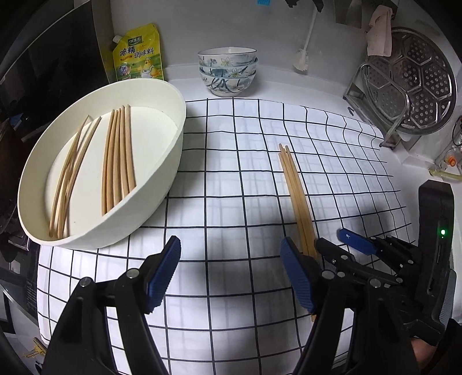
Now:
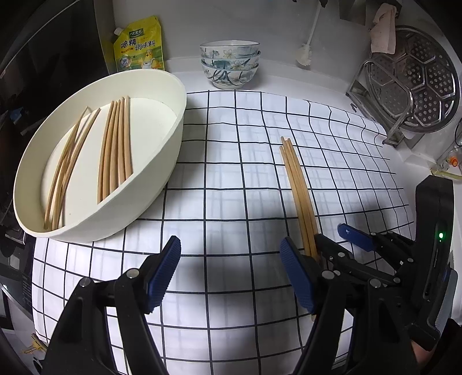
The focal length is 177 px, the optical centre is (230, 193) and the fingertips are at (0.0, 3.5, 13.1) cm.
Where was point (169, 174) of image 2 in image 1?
[171, 183]
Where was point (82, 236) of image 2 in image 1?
[87, 243]
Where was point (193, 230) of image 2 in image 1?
[194, 237]
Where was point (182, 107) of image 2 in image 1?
[182, 117]
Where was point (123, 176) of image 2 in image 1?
[126, 185]
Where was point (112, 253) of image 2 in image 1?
[116, 260]
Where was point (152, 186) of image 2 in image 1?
[155, 195]
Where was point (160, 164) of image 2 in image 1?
[163, 174]
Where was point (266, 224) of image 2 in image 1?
[264, 230]
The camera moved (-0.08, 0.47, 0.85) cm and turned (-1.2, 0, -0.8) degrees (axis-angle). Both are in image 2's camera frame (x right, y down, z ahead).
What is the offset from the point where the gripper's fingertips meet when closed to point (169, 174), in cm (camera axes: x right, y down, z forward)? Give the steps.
Match in image 1: (171, 183)
Lens distortion: small
With the camera's turn undone = (171, 183) rotated by (1.2, 0, 0.8) degrees = (171, 178)
Disparity in y = 178 - 174 = 4 px, too small to triangulate
Estimated depth ≈ 18.8 cm
Right of the camera ≈ -6.8 cm
Down from the camera ≈ -2.2 cm
From the fingertips = (right, down, depth) - fingertips = (-6.8, -2.2, 18.8) - (0.0, 3.5, 13.1) = (-6.8, -5.7, 5.7) cm
Between the fingers? no
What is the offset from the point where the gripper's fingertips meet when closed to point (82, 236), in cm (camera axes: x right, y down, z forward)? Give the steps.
Match in image 1: (87, 243)
Lens distortion: too large to triangulate
Estimated depth ≈ 11.7 cm
Right of the camera ≈ -13.7 cm
Down from the camera ≈ 3.9 cm
From the fingertips = (right, down, depth) - fingertips = (-13.7, 3.9, 11.7) - (0.0, 3.5, 13.1) = (-13.7, 0.4, -1.4) cm
Between the fingers? no
